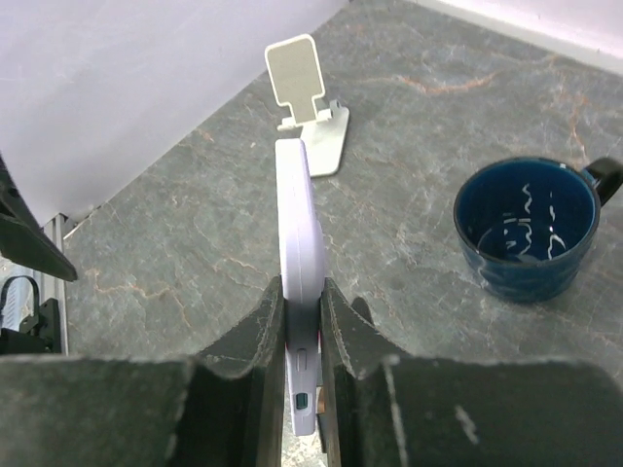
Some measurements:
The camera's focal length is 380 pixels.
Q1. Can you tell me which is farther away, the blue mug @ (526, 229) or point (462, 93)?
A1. Point (462, 93)

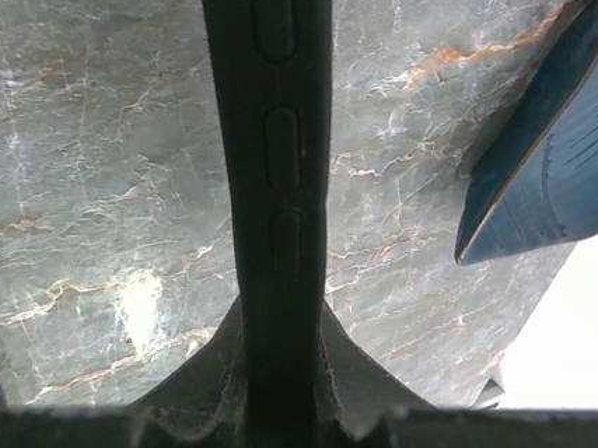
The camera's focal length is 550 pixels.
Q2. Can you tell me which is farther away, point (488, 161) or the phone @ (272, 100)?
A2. Point (488, 161)

